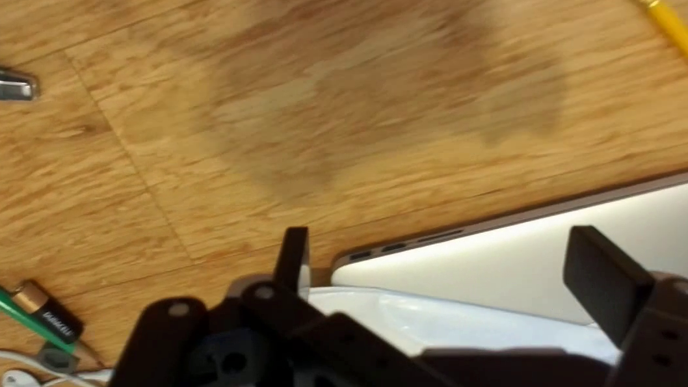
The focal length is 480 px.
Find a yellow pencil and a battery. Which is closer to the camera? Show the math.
Yellow pencil: at (664, 15), depth ≈ 20.8 cm
Battery: at (30, 297), depth ≈ 30.0 cm
Depths: 20.8 < 30.0
Closer: yellow pencil
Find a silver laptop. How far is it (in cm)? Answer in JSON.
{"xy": [488, 263], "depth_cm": 26.9}
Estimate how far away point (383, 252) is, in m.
0.272
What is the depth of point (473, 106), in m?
0.236
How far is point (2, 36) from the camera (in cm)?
22.2
